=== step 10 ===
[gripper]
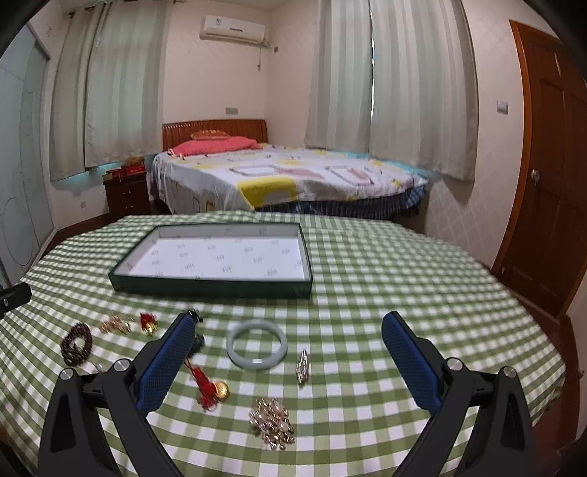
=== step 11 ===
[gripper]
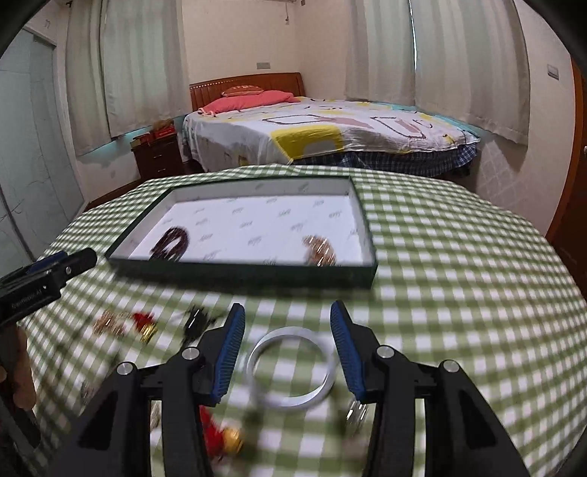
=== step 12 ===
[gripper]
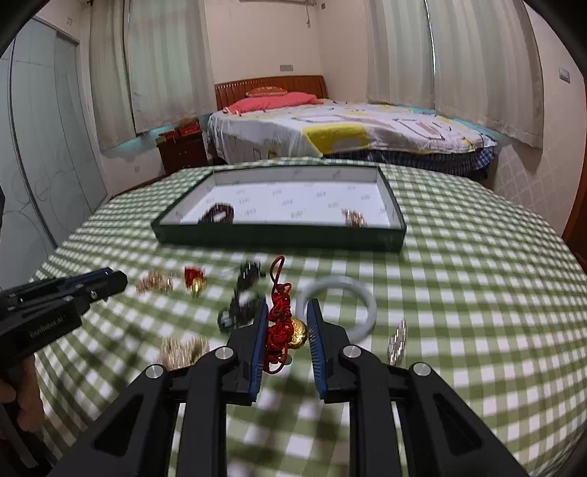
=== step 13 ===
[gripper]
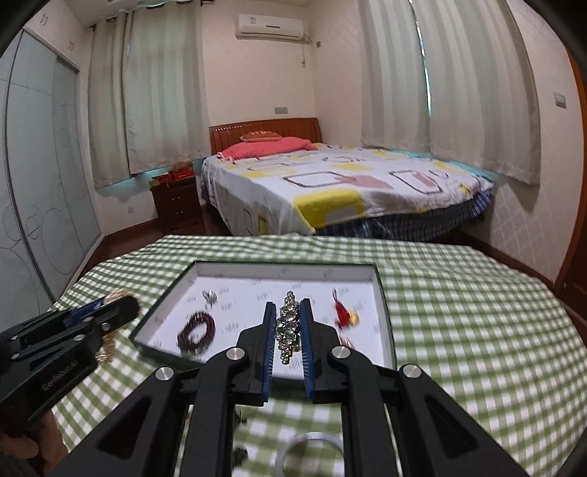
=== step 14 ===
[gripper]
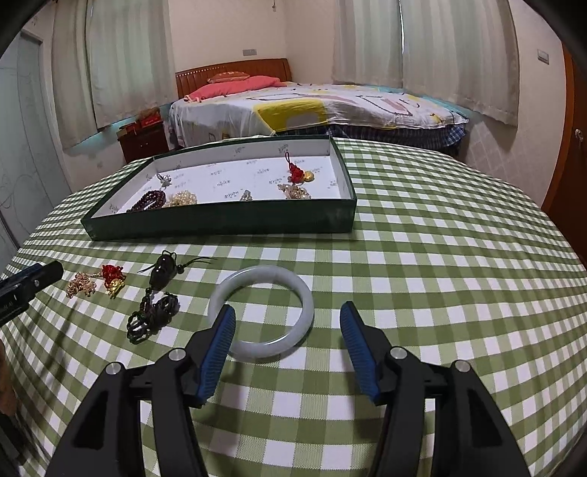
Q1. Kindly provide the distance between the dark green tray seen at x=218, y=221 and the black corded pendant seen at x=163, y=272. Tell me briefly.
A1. Roughly 0.067 m in a straight line.

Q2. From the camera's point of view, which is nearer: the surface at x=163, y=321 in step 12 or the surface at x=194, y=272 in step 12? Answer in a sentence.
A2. That would be the surface at x=163, y=321 in step 12.

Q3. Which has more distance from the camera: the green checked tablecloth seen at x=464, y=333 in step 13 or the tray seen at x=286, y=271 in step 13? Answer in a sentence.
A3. The tray is the farther one.

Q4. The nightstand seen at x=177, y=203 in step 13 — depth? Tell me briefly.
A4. Approximately 2.011 m.

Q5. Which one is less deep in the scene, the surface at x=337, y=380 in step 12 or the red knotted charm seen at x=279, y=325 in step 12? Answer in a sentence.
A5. The surface at x=337, y=380 in step 12 sits closer.

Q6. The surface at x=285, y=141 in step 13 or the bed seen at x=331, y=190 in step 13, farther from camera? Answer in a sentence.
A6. The surface at x=285, y=141 in step 13 is deeper.

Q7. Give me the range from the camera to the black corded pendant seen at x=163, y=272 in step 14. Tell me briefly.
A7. Roughly 0.165 m from the viewpoint.

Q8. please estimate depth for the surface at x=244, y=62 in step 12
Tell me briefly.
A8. Around 2.032 m.

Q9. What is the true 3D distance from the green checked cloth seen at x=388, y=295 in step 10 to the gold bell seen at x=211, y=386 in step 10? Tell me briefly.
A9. approx 0.278 m

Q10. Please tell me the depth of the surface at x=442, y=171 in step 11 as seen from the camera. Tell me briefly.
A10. Approximately 1.012 m.

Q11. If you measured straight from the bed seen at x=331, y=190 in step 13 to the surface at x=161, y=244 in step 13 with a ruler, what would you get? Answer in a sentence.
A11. They're about 0.547 m apart.

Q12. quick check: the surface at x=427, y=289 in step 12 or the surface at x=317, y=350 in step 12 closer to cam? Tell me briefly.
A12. Going with the surface at x=317, y=350 in step 12.

